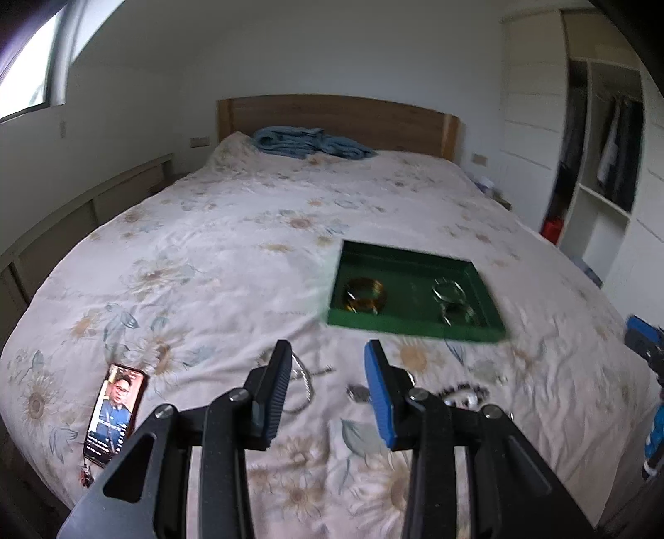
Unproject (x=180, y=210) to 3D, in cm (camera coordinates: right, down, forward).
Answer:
(-51.4, -24.1, 75.2)

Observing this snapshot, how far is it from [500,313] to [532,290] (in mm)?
181

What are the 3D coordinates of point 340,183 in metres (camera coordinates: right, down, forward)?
(0.053, -0.430, 1.086)

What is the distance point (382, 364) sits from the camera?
0.10 meters

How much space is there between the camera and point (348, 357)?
33.4 cm

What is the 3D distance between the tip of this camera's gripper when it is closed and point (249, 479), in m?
0.20

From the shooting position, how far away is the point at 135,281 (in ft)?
1.35

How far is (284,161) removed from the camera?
134.9 centimetres

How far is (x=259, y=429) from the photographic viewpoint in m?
0.07

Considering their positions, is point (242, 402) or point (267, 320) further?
point (267, 320)

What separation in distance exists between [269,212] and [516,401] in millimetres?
752

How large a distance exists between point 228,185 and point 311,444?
106.0 cm

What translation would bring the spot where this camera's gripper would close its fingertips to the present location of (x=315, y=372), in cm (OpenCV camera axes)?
(-1.7, 8.3, 18.0)

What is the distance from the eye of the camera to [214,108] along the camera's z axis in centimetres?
149.4

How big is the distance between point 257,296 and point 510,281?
57.1cm

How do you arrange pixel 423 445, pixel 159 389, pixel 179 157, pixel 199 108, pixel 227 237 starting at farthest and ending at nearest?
pixel 179 157, pixel 199 108, pixel 227 237, pixel 159 389, pixel 423 445

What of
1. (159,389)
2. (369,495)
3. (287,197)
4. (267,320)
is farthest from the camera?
(287,197)

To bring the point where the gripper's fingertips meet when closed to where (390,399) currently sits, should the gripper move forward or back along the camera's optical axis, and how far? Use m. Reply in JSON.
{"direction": "back", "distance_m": 0.052}

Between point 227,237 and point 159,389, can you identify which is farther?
point 227,237

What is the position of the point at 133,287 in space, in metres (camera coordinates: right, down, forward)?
(-0.387, 0.016, 0.398)

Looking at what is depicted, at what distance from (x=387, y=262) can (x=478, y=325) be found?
0.23 metres

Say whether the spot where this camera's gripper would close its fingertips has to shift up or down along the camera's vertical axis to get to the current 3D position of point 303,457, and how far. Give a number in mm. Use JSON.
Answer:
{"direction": "down", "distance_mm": 153}

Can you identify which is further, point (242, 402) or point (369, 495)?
point (369, 495)

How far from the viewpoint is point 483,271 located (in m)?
0.54

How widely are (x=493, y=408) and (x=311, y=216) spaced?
2.297ft

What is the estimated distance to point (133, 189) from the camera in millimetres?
1251

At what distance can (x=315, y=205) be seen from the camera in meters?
0.81
